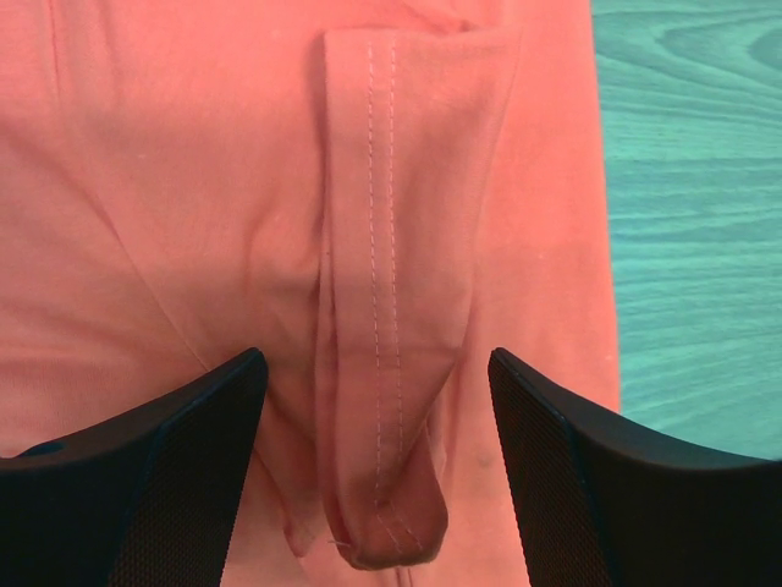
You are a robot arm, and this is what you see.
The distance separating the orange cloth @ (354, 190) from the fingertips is 50 mm.
